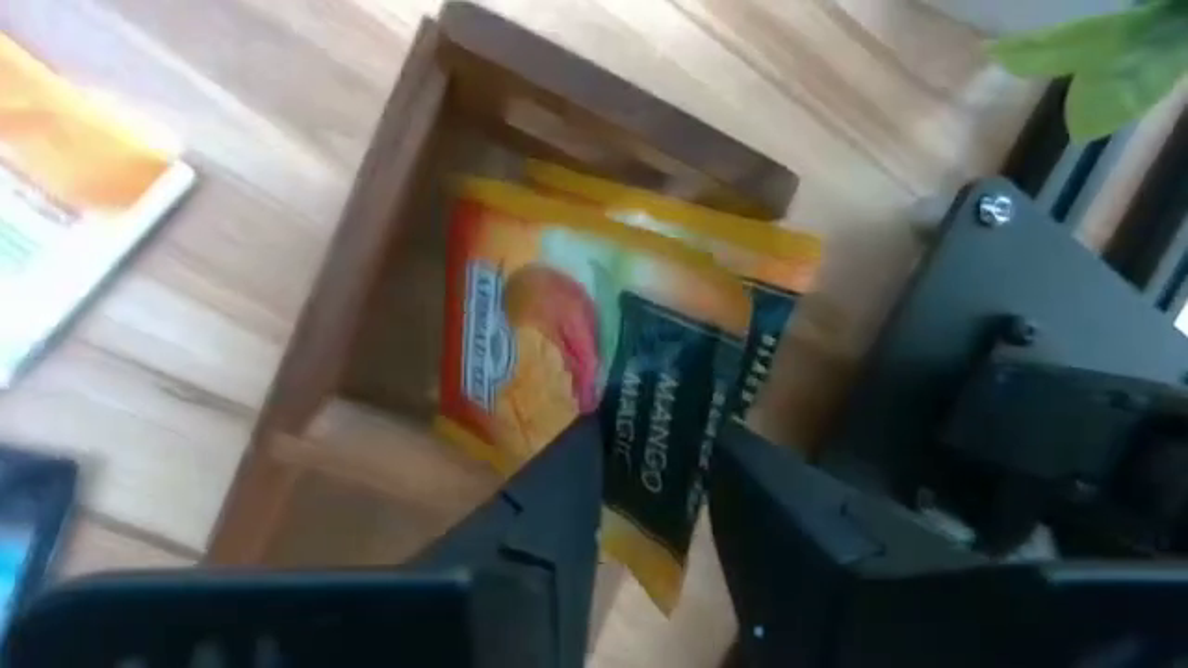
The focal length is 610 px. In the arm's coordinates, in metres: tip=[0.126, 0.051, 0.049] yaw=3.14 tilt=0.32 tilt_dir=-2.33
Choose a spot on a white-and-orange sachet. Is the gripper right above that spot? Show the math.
White-and-orange sachet: at (77, 205)
Where the gripper would land: (662, 437)
Error right in the picture: about -0.120 m
Error up in the picture: about 0.045 m
Picture right, in the arm's axes = (cos(yaw), sin(yaw)) = (cos(3.14), sin(3.14)) = (-1.000, 0.002)
Picture up, in the arm's axes = (-sin(yaw), cos(yaw)) = (-0.002, -1.000)
Move = error right * picture right + error up * picture up = -0.120 * (-1.000, 0.002) + 0.045 * (-0.002, -1.000) = (0.120, -0.045) m
New position = tip + move = (0.126, 0.051) + (0.120, -0.045) = (0.246, 0.006) m
Length of the move = sqrt(0.120^2 + (-0.045)^2) = 0.128 m
Lined up (within 0.02 m)? 0.128 >= 0.02, so no
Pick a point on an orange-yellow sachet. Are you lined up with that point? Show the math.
Orange-yellow sachet: at (539, 334)
Where the gripper would land: (662, 437)
Error right in the picture: about -0.021 m
Error up in the picture: about 0.018 m
Picture right, in the arm's axes = (cos(yaw), sin(yaw)) = (cos(3.14), sin(3.14)) = (-1.000, 0.002)
Picture up, in the arm's axes = (-sin(yaw), cos(yaw)) = (-0.002, -1.000)
Move = error right * picture right + error up * picture up = -0.021 * (-1.000, 0.002) + 0.018 * (-0.002, -1.000) = (0.021, -0.018) m
New position = tip + move = (0.126, 0.051) + (0.021, -0.018) = (0.147, 0.033) m
Length of the move = sqrt(0.021^2 + (-0.018)^2) = 0.028 m
Lined up (within 0.02 m)? 0.028 >= 0.02, so no
